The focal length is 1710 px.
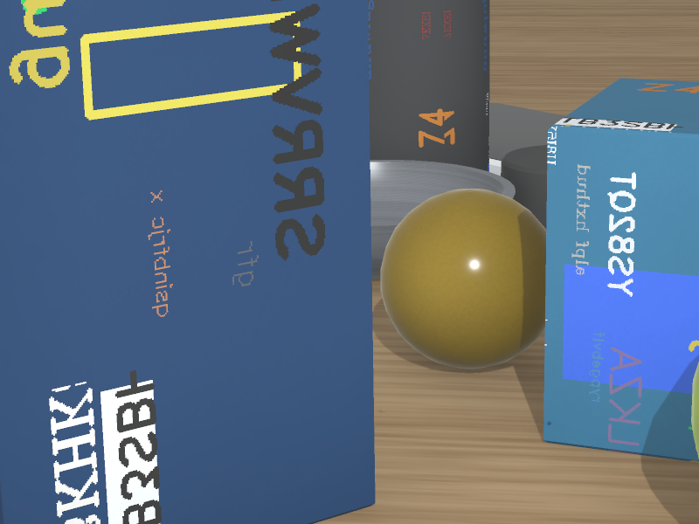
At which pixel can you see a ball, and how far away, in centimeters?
(467, 279), 38.7 centimeters

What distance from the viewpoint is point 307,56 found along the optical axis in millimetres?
303

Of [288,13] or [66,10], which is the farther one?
[288,13]

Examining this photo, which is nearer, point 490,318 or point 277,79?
point 277,79

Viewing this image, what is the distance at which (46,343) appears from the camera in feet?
0.938

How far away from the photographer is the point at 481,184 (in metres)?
0.513

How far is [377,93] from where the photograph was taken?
536 millimetres

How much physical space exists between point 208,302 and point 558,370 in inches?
3.55

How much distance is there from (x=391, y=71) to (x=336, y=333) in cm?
22.5

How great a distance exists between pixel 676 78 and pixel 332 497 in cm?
49.9

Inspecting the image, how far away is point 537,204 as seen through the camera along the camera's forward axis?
1.650ft

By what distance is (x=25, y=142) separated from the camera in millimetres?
276

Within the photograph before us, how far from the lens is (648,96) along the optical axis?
37.4cm

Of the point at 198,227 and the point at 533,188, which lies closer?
the point at 198,227

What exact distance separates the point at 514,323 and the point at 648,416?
0.159 feet

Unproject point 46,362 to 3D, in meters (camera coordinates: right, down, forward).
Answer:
(-0.051, 0.017, 0.287)

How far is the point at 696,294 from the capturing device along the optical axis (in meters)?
0.343

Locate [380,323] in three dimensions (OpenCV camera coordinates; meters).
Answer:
(0.008, 0.016, 0.446)
